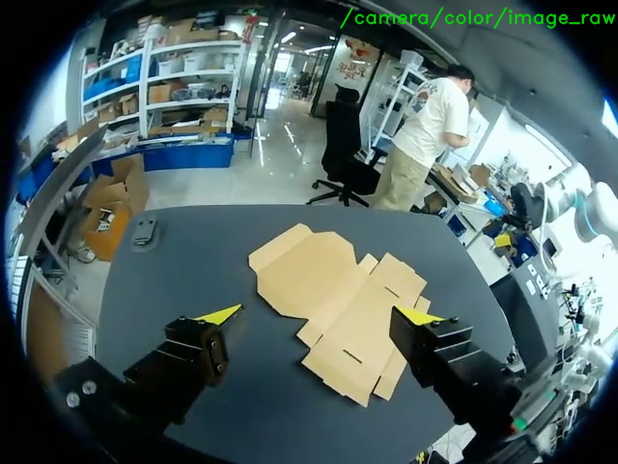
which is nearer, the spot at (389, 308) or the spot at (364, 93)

the spot at (389, 308)

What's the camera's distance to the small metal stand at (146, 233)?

roughly 35.0 cm

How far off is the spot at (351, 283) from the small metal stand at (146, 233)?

roughly 50.0 cm

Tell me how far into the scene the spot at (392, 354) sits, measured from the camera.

roughly 34.7 cm

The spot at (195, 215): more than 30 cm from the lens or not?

yes

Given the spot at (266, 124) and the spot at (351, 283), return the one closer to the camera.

the spot at (351, 283)

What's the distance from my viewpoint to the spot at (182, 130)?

roughly 173.6 cm

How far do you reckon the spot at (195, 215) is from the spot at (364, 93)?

roughly 316.4 cm

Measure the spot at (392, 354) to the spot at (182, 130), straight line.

roughly 269.1 cm

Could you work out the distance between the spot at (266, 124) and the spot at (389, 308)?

roughly 375.2 cm

